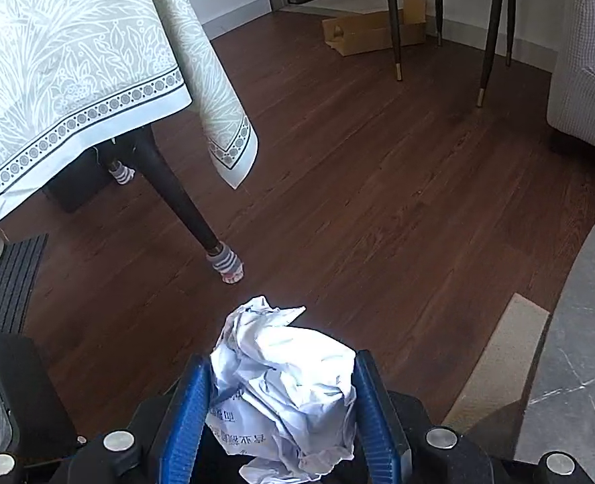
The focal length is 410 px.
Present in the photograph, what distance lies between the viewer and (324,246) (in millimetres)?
866

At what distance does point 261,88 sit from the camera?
138.0 cm

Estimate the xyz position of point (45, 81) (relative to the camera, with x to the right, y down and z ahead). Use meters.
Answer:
(-0.263, -0.172, 0.351)

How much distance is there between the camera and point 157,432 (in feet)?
0.25

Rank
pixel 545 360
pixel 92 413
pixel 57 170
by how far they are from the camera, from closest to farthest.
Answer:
pixel 545 360
pixel 57 170
pixel 92 413

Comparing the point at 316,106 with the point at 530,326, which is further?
the point at 316,106

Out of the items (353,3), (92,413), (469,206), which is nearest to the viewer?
(92,413)

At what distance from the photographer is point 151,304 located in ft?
2.70

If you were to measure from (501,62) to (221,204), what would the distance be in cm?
120.8

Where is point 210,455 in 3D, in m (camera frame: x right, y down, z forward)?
(-0.120, 0.300, 0.516)

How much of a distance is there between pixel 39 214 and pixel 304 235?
84.9cm

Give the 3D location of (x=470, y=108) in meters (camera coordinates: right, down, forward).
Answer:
(0.539, -0.415, 1.152)

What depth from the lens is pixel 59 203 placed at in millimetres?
1033

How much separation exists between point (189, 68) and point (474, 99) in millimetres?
1046

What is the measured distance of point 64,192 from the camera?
1.02m

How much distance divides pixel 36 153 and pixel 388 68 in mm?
1282

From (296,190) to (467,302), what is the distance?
1.576ft

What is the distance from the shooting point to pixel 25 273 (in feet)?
3.09

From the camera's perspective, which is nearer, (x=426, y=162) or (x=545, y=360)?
(x=545, y=360)

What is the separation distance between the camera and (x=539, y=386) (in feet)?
0.41

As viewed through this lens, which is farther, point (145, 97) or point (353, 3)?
point (353, 3)

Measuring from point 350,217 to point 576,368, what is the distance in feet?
2.60

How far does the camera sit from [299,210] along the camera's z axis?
3.100 feet
